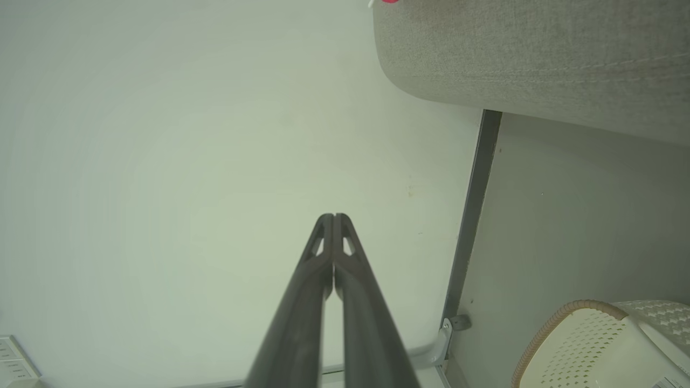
point (502,32) z distance from camera (millimetres) = 167
point (432,310) farther than point (244,230) by (millimetres) = 259
point (412,150) camera range (millimetres) = 626
point (401,171) observed depth (millimetres) = 647
point (134,198) depth (from camera) (millimetres) = 556
measured depth of point (243,129) (millimetres) = 540
